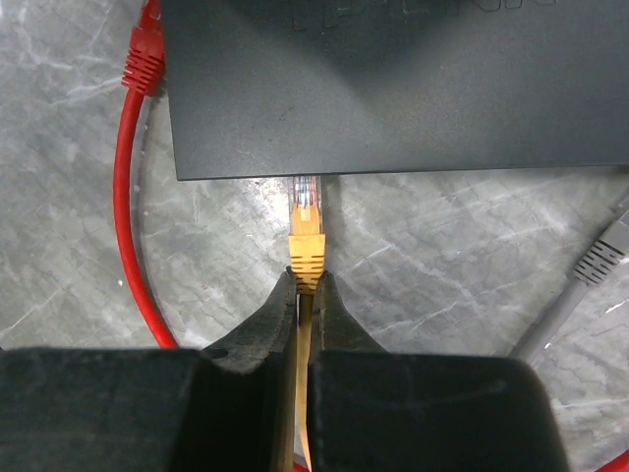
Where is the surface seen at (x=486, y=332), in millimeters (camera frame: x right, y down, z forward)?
(63, 38, 148)

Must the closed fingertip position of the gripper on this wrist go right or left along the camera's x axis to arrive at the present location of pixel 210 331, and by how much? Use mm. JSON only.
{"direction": "left", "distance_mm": 44}

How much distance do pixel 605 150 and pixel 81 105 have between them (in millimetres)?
193

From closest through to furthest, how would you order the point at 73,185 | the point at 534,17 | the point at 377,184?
the point at 534,17 < the point at 377,184 < the point at 73,185

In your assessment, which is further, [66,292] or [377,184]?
[66,292]

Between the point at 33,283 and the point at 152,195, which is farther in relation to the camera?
the point at 33,283

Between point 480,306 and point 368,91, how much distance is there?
90 millimetres

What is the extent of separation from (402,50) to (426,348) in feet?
0.358

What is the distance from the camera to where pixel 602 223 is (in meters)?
0.134

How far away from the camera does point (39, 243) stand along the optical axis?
7.03 inches

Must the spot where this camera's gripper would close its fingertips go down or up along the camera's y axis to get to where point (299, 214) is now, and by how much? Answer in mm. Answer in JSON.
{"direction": "up", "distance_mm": 25}

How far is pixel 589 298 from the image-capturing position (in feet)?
0.458

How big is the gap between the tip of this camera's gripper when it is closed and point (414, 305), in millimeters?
43

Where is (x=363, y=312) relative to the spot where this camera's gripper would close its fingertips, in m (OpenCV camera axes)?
(0.022, 0.013, 0.007)

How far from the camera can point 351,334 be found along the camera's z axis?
0.284 ft

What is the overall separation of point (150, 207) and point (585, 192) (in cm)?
16.8

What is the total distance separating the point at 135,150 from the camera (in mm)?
161

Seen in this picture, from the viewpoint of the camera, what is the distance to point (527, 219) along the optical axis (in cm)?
13.9

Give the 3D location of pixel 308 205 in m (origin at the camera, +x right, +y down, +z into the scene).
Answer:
(-0.005, -0.010, 0.134)

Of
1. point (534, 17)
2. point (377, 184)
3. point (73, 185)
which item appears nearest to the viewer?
point (534, 17)

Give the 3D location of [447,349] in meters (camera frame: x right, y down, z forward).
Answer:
(0.050, 0.046, 0.152)

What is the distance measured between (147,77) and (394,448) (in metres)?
0.157

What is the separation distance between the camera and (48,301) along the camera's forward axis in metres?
0.184

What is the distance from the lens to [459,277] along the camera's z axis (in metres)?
0.147

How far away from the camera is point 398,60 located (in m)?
0.111

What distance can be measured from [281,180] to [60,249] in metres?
0.112

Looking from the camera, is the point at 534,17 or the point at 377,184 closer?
the point at 534,17
